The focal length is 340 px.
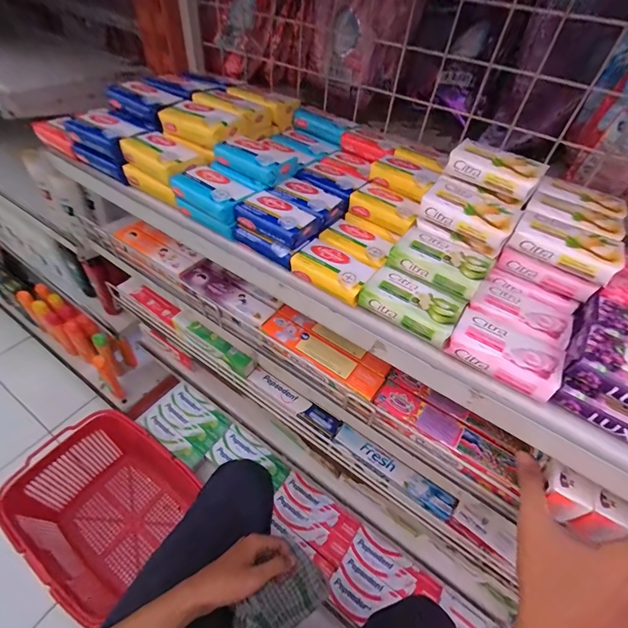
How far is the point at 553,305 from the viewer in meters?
0.314

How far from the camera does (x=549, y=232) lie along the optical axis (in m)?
0.294

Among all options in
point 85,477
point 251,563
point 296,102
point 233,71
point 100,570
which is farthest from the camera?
point 85,477

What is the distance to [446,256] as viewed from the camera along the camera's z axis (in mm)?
303

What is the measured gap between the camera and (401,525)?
1.947 ft

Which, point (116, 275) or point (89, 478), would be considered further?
point (89, 478)

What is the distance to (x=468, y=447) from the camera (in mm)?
347

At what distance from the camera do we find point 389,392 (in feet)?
1.253

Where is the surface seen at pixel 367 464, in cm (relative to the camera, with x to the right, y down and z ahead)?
(7.8, 21.8, 49.5)

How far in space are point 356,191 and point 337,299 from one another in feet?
0.441

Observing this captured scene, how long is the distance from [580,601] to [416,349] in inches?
8.25

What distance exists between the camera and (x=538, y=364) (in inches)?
10.17

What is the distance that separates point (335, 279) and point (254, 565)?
1.225ft

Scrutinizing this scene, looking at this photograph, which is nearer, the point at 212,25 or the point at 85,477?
the point at 212,25

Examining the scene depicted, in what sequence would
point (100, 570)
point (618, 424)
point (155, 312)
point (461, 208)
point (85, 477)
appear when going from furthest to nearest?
point (85, 477) → point (100, 570) → point (155, 312) → point (461, 208) → point (618, 424)

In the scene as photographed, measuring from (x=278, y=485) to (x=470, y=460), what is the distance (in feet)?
2.031

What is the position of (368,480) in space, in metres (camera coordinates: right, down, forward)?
(0.080, 0.246, 0.504)

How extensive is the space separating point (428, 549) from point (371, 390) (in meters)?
0.382

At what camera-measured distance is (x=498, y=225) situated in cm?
29.7

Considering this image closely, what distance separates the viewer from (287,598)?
45.9cm

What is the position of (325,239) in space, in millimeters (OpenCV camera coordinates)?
(12, -78, 356)

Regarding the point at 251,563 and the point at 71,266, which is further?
the point at 71,266

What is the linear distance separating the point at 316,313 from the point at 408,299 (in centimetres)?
9.3
